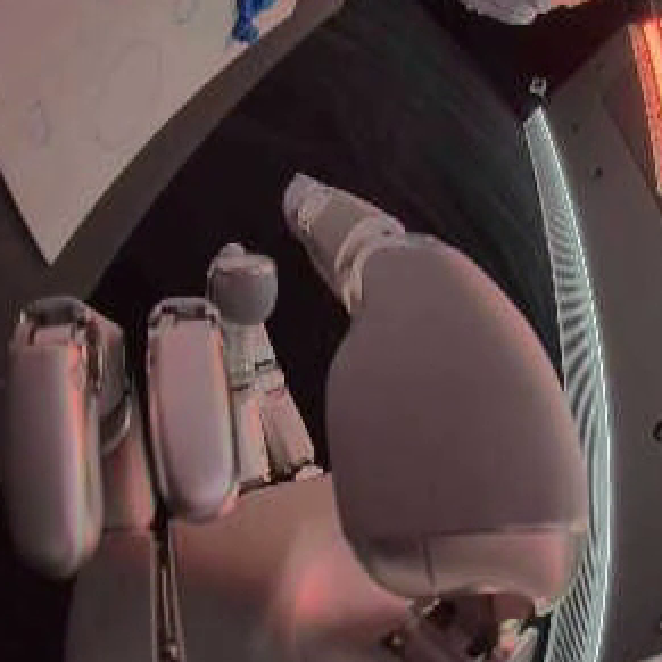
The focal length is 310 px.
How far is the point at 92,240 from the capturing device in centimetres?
21.1

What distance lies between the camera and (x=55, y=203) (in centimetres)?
13.6

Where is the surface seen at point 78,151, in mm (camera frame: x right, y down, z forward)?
(-149, -83, 133)

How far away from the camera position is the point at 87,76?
4.10 inches

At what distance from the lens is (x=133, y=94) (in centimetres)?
15.4

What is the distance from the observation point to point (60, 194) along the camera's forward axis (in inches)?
5.36

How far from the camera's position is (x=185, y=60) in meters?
0.190

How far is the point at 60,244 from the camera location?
0.160 meters

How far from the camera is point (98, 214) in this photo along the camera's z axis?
0.669 ft

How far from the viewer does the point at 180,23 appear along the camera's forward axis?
153 millimetres
